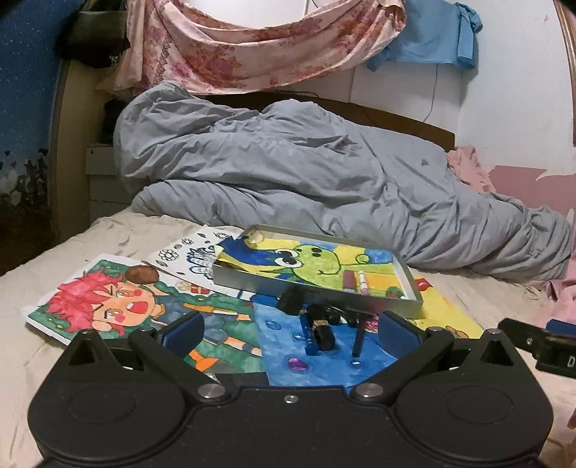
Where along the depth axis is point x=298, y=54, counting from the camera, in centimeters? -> 107.8 centimeters
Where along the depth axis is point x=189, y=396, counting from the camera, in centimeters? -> 5.6 centimeters
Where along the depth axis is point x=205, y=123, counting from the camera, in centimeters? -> 82.5 centimeters
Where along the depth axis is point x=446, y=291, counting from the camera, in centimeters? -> 51.3 centimeters
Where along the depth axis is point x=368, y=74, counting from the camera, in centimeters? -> 127.7 centimeters
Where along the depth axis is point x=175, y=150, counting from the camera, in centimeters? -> 72.7 centimeters
